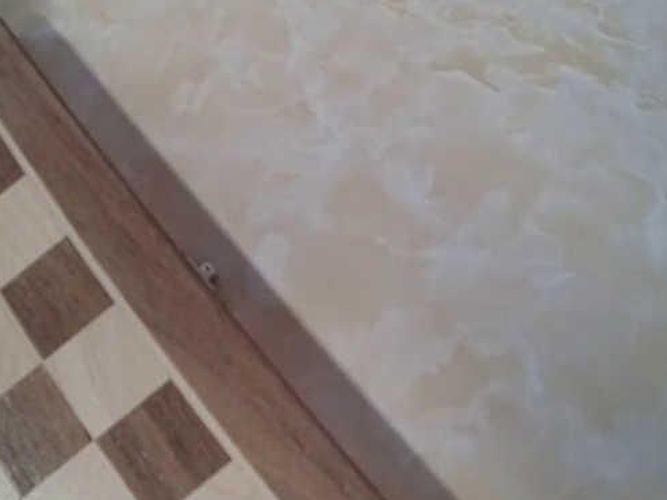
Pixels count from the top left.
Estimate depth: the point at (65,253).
217 millimeters
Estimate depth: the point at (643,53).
256 millimeters
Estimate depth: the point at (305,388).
222 millimeters
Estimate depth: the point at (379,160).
248 millimeters
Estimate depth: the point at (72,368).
204 millimeters
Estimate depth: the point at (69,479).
192 millimeters
